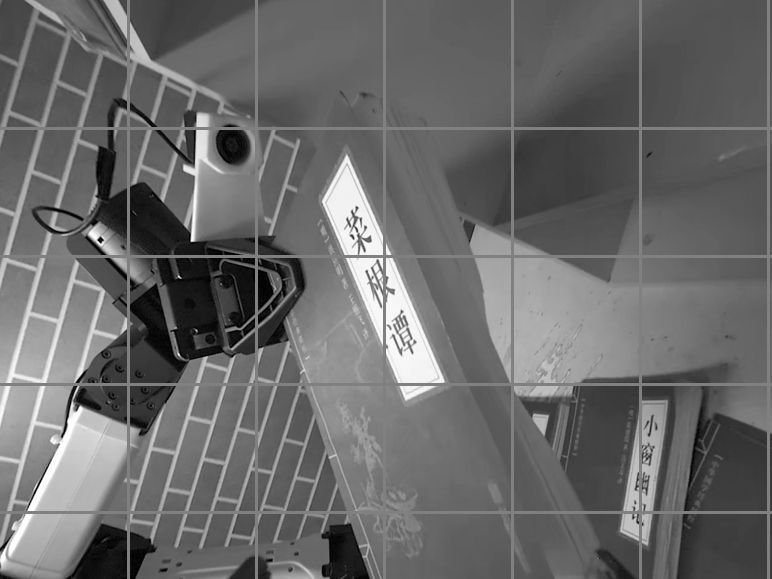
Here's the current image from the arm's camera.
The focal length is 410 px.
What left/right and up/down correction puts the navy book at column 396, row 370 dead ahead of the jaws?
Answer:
left: 0.008 m, up: 0.003 m
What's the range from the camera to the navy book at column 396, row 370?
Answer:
roughly 0.166 m
